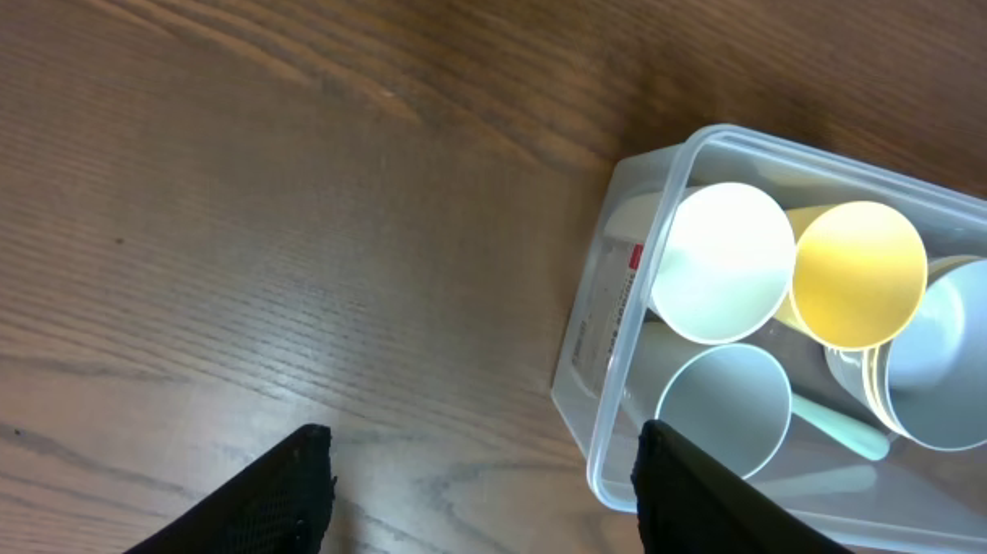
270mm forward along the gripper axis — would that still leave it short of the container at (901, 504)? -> No
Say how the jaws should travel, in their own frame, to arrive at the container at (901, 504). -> Right: 11in, down: 9in, forward: 7in
